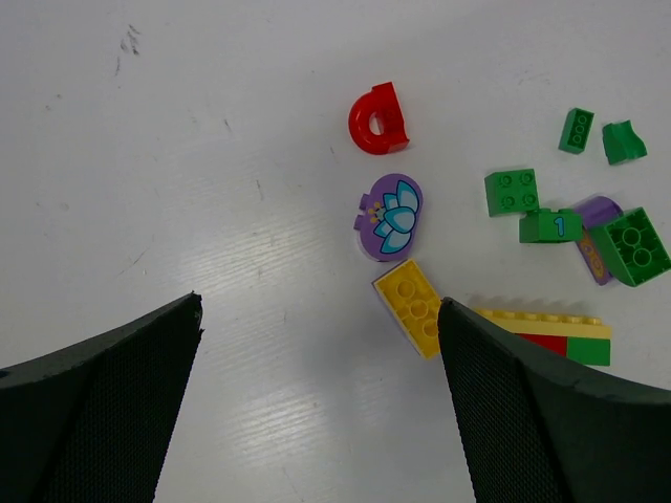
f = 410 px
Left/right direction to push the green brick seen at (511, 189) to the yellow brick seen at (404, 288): left.
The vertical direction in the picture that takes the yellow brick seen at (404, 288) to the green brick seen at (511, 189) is up.
